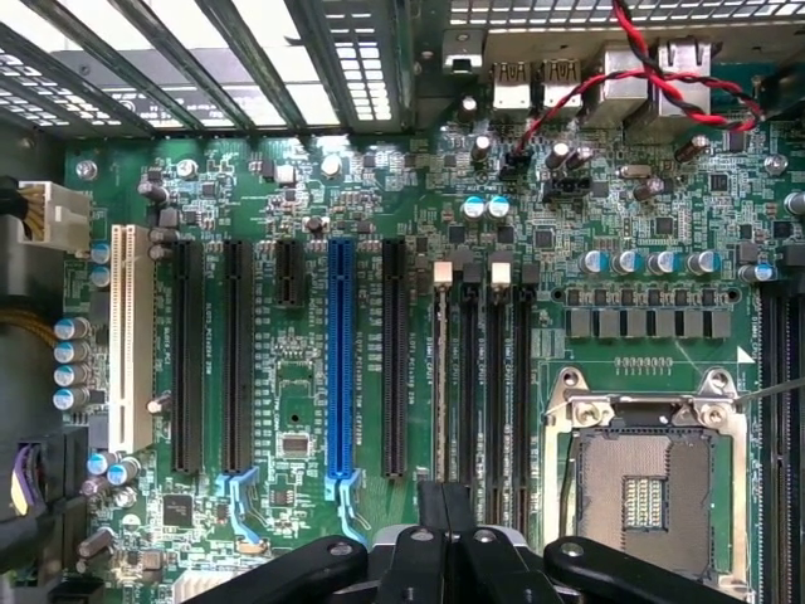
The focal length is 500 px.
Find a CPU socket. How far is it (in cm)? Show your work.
Position in the image: (642, 483)
Edge pixels: (543, 481), (746, 483)
Span in the image = sqrt((746 - 543)**2 + (483 - 481)**2) = 203 px
True span ~ 7.6 cm
Depth = focal length * true span / span in the image = 500 * 7.6 / 203 = 18.7 cm
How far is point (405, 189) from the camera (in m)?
0.20
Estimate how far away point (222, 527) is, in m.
0.20
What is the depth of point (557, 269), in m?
0.19
